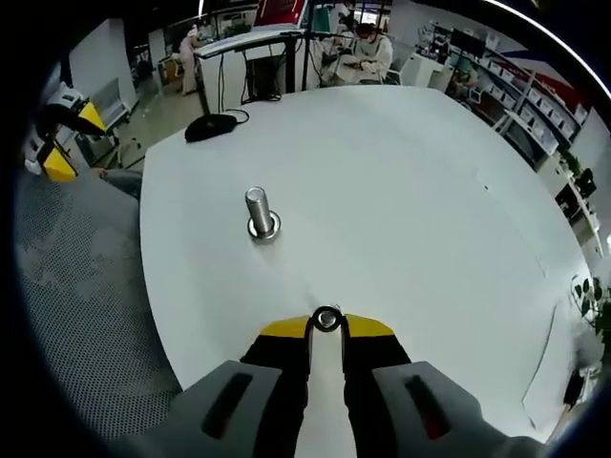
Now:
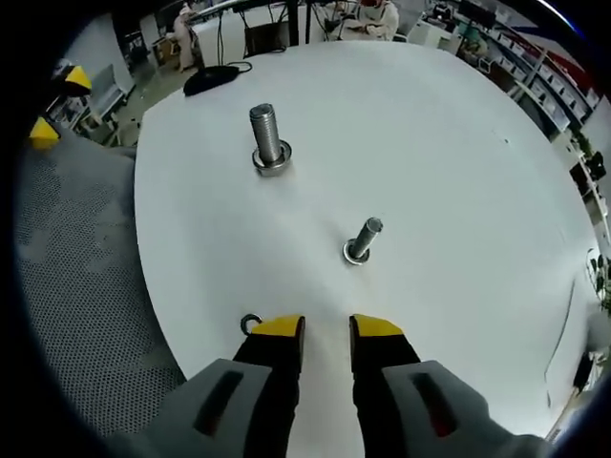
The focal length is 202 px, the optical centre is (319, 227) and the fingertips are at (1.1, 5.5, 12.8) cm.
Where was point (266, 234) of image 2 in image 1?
[260, 294]
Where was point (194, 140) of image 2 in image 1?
[195, 195]
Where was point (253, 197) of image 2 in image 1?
[248, 261]
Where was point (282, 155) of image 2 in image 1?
[273, 226]
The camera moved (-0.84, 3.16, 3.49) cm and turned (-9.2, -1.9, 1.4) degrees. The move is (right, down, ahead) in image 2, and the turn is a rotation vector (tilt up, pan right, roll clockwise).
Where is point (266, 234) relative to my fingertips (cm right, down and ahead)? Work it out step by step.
Same point in image 1: (260, 294)
Lens distortion: too large to triangulate
Depth ≈ 15.9 cm
Right of the camera = (x - centre x) × depth / focal length = (266 - 319) × 15.9 / 202 = -4.2 cm
Down from the camera = (y - centre y) × depth / focal length = (234 - 227) × 15.9 / 202 = 0.6 cm
Offset = (right, down, depth) - fingertips = (-4.2, 0.6, 15.9) - (1.1, 5.5, 12.8) = (-5.3, -4.9, 3.1) cm
Between the fingers? no
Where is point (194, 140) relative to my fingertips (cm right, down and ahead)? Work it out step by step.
Same point in image 1: (195, 195)
Lens distortion: too large to triangulate
Depth ≈ 20.5 cm
Right of the camera ≈ -16.0 cm
Down from the camera ≈ -11.1 cm
Offset = (right, down, depth) - fingertips = (-16.0, -11.1, 20.5) - (1.1, 5.5, 12.8) = (-17.1, -16.6, 7.7) cm
Between the fingers? no
